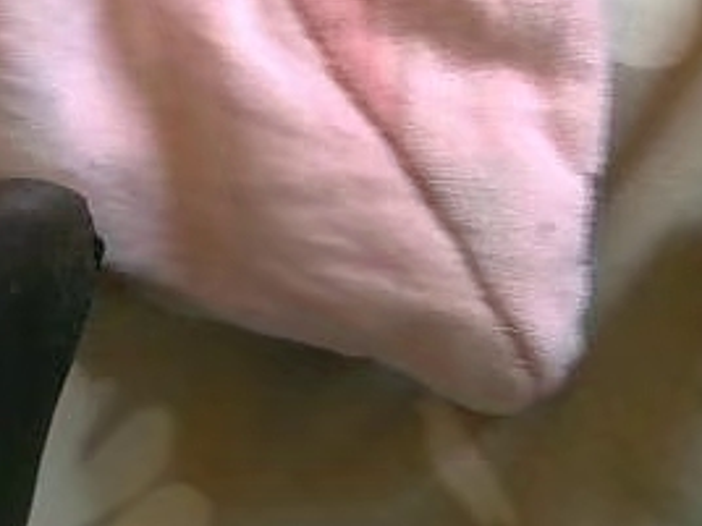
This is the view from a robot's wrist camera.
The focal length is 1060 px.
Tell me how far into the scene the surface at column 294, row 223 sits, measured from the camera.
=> Close to 9.8 cm.
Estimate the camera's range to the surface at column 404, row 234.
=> That's 9.8 cm.
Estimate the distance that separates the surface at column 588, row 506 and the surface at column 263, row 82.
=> Looks like 5.5 cm.
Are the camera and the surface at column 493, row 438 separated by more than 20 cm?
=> No.
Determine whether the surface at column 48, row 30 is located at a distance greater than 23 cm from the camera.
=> No.
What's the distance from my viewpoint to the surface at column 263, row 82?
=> About 9.7 cm.
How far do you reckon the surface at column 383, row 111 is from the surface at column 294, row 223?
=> The distance is about 1.3 cm.
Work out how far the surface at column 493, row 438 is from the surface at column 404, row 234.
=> 2.9 cm
